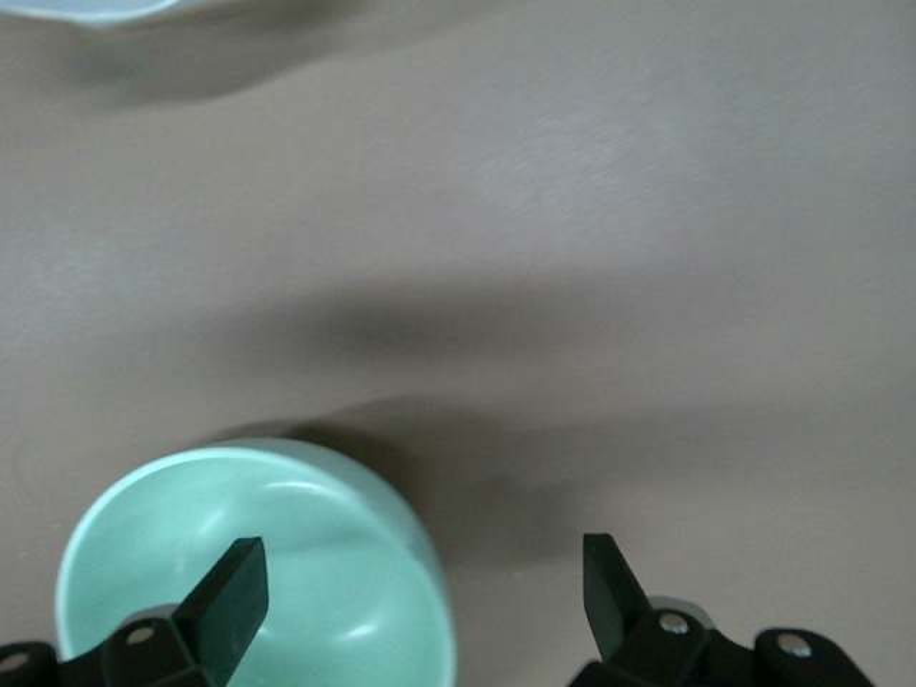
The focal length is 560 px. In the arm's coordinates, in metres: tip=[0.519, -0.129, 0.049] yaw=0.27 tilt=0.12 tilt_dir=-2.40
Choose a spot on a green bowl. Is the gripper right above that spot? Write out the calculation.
Green bowl: at (358, 616)
Where the gripper would land: (447, 474)
Error right in the picture: about -0.034 m
Error up in the picture: about -0.054 m
Picture right, in the arm's axes = (cos(yaw), sin(yaw)) = (cos(0.27), sin(0.27)) = (0.964, 0.267)
Picture up, in the arm's axes = (-sin(yaw), cos(yaw)) = (-0.267, 0.964)
Move = error right * picture right + error up * picture up = -0.034 * (0.964, 0.267) + (-0.054) * (-0.267, 0.964) = (-0.018, -0.061) m
Goal = tip + move = (0.519, -0.129) + (-0.018, -0.061) = (0.501, -0.190) m
Length of the move = sqrt((-0.018)^2 + (-0.061)^2) = 0.064 m
Lined up (within 0.02 m)? 0.064 >= 0.02, so no
